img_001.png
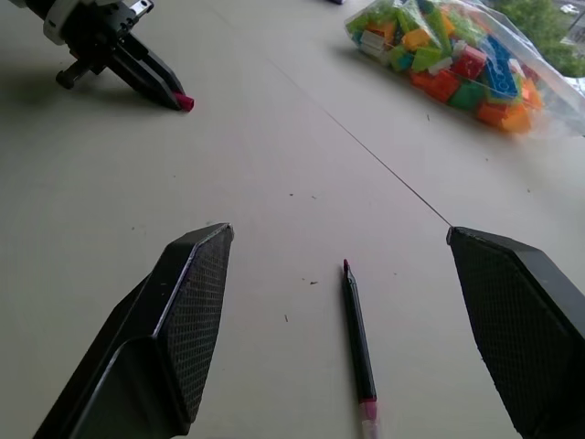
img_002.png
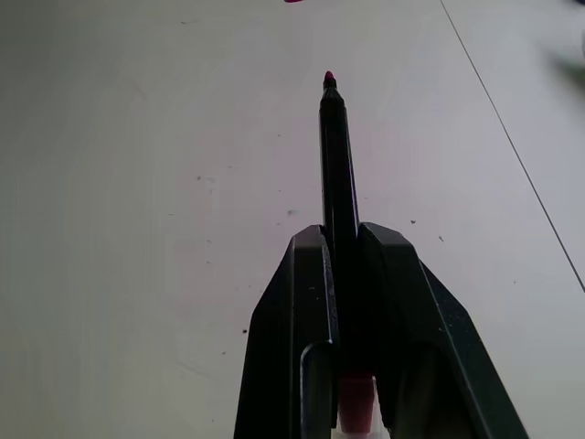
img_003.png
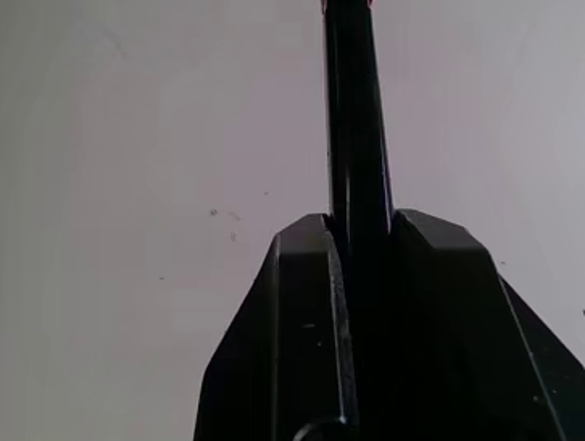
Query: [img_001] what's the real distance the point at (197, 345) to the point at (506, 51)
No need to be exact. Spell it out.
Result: Fifty-eight centimetres
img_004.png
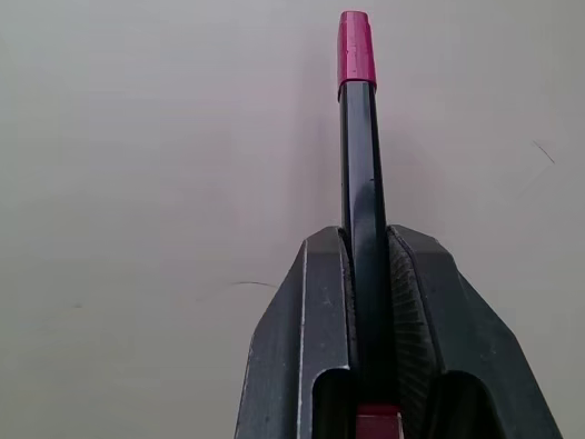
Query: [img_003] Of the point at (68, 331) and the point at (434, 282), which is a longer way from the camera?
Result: The point at (68, 331)
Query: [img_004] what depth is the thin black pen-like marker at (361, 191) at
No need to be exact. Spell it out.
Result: Ten centimetres
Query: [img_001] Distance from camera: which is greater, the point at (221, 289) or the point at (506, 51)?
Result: The point at (506, 51)
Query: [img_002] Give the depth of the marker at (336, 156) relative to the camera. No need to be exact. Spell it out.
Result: Ten centimetres
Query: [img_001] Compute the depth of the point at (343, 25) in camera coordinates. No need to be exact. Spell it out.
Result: Sixty-one centimetres
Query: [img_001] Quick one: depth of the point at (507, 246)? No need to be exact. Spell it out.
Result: Eight centimetres
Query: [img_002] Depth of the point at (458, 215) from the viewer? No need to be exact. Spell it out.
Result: Twenty-four centimetres
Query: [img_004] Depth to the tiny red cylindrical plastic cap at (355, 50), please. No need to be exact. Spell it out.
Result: Twelve centimetres
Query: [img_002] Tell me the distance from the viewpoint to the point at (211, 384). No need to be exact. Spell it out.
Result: Sixteen centimetres
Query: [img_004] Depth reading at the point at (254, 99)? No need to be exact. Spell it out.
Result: Fifteen centimetres
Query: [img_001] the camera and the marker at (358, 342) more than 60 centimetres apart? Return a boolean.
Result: False
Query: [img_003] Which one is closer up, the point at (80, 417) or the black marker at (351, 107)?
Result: The black marker at (351, 107)
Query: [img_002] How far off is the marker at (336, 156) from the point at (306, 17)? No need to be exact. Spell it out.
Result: Twenty-six centimetres
